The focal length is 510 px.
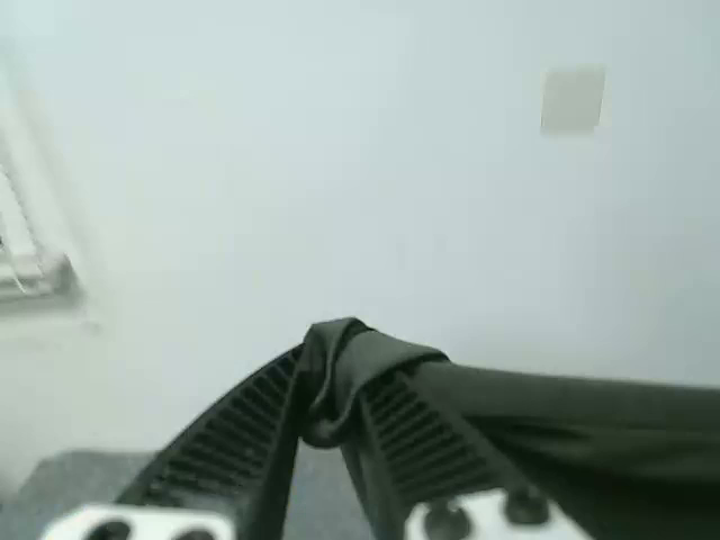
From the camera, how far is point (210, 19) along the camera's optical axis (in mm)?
476

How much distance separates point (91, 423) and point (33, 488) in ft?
0.313

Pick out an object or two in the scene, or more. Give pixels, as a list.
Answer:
- dark green shirt [563, 415]

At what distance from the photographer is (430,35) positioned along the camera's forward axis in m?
0.491

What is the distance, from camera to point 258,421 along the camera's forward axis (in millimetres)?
100

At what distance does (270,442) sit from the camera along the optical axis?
0.096 metres

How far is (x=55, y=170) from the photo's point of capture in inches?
20.60

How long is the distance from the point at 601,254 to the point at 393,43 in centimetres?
32.4

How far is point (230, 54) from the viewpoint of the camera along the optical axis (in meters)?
0.489

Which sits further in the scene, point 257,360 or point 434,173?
point 257,360

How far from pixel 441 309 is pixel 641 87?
307 mm

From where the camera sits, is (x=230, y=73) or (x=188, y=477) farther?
(x=230, y=73)

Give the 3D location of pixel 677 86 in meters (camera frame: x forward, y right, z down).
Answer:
(0.502, 0.315, -0.181)

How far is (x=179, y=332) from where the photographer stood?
0.604m

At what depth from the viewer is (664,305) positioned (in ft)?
1.961

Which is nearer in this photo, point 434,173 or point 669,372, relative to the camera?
point 434,173

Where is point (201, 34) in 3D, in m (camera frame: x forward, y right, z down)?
(0.480, -0.148, -0.221)

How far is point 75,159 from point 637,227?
59.9 centimetres
